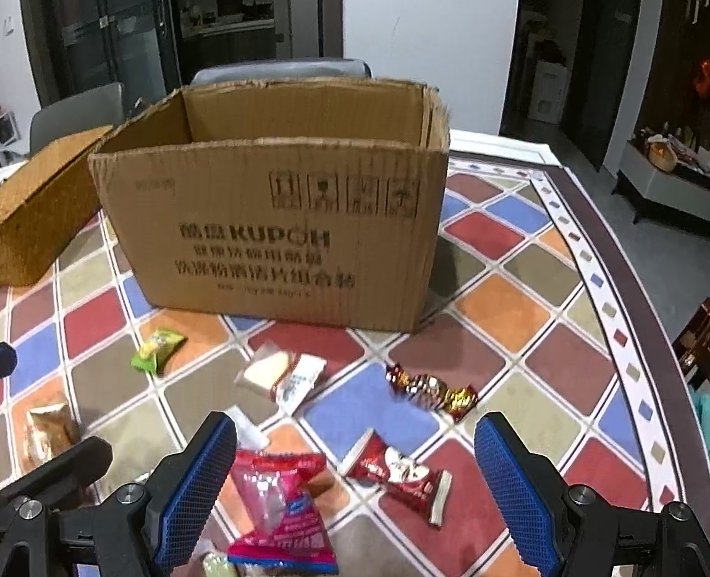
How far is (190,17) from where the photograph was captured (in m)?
2.763

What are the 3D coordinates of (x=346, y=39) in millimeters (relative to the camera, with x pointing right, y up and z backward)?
(-30, 867, -1119)

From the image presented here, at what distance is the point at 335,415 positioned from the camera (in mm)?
235

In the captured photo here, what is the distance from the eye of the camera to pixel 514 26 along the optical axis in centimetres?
99.5

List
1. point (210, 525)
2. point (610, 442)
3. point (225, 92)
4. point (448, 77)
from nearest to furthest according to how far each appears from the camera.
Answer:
point (210, 525) → point (610, 442) → point (225, 92) → point (448, 77)

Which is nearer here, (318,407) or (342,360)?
(318,407)

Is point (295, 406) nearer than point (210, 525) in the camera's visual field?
No

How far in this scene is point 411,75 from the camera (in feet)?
3.894

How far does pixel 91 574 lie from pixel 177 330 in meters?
0.201

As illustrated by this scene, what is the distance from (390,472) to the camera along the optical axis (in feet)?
0.622

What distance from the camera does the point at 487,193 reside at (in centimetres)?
44.6

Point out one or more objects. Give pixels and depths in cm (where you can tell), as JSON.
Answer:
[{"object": "clear cake pack", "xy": [285, 374]}, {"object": "open cardboard box", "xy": [275, 231], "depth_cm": 22.4}, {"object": "closed wicker basket", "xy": [31, 225]}, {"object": "orange biscuit pack", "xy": [48, 432], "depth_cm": 17.8}, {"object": "pink bag", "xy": [278, 509], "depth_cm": 16.2}, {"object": "small pale green candy", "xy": [220, 574], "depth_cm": 14.9}]

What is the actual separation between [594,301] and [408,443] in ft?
0.754

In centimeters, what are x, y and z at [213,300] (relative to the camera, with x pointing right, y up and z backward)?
(-11.0, -0.8, -28.2)

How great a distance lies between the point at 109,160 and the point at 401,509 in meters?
0.276

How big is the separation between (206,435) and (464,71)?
139.4 cm

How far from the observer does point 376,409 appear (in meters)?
0.238

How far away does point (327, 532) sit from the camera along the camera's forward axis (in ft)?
0.586
